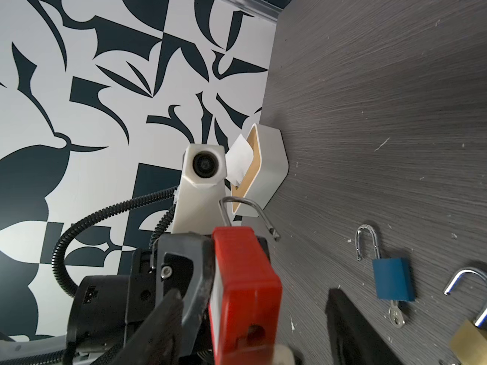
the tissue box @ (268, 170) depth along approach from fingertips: 35 cm
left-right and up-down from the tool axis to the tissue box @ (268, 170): right by 3 cm, down by 14 cm
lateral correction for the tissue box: right
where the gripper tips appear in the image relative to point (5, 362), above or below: above
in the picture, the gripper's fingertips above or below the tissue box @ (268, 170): below
